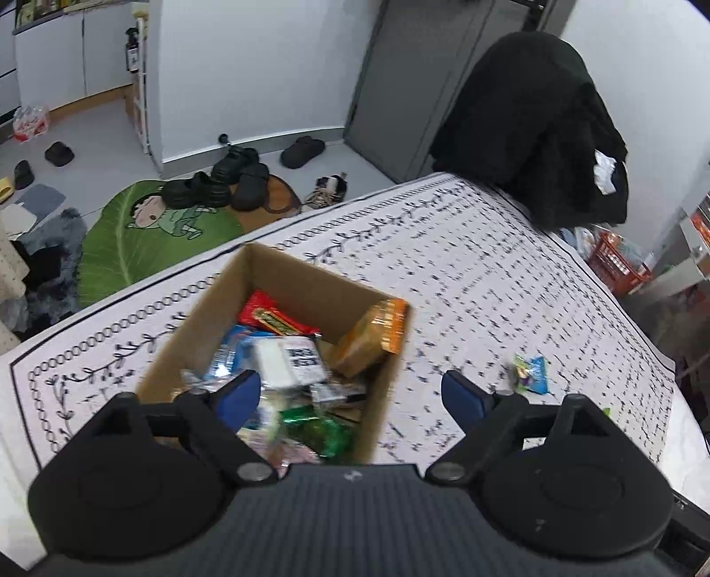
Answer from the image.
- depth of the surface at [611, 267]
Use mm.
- 517 millimeters
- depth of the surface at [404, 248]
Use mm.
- 441 millimeters
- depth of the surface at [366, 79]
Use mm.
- 1297 millimeters
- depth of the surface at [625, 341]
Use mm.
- 432 millimeters
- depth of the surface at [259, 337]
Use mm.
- 264 millimeters
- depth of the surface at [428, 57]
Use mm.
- 1020 millimeters
